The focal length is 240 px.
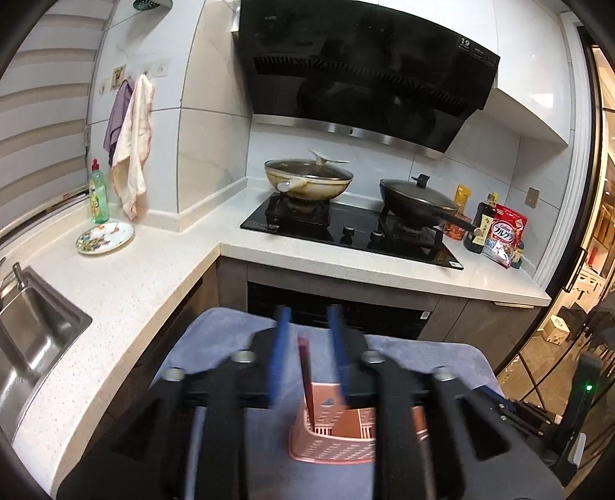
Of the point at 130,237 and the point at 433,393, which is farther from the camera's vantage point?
the point at 130,237

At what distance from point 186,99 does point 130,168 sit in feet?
0.804

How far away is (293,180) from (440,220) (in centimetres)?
51.1

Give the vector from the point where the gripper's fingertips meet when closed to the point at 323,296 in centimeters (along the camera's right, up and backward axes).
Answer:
(4.5, -10.1, -54.5)

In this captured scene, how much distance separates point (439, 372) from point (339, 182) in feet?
2.398

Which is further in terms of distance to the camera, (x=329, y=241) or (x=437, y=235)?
(x=437, y=235)

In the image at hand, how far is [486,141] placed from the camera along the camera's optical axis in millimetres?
880

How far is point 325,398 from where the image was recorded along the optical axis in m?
0.225

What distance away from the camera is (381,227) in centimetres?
88.4

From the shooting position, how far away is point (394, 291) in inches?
25.30

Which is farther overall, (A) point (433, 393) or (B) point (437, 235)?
(B) point (437, 235)

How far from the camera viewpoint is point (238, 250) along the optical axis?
0.618 m

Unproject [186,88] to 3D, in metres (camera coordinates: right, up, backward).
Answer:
(-0.320, 0.422, -0.453)

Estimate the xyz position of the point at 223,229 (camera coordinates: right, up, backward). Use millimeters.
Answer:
(-257, 63, -687)

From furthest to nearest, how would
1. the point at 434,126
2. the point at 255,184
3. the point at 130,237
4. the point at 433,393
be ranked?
the point at 255,184
the point at 434,126
the point at 130,237
the point at 433,393

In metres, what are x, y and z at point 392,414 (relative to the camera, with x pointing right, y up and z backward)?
(0.024, -0.047, -0.053)

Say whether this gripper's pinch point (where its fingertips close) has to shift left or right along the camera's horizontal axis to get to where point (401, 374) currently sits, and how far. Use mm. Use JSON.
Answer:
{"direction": "right", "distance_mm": 33}

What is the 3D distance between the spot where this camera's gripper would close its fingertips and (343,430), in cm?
24.5

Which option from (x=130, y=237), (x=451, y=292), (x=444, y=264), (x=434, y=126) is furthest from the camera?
(x=434, y=126)

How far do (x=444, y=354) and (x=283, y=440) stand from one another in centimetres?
39.5

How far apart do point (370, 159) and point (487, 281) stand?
73.4cm

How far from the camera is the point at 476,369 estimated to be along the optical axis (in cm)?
39.5

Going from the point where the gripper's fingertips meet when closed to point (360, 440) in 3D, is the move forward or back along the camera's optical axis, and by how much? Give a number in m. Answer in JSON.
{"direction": "forward", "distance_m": 0.032}

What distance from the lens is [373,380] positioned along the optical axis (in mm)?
71

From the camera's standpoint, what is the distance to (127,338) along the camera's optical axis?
282 millimetres

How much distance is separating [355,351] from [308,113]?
100.2 cm

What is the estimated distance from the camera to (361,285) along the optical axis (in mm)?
641
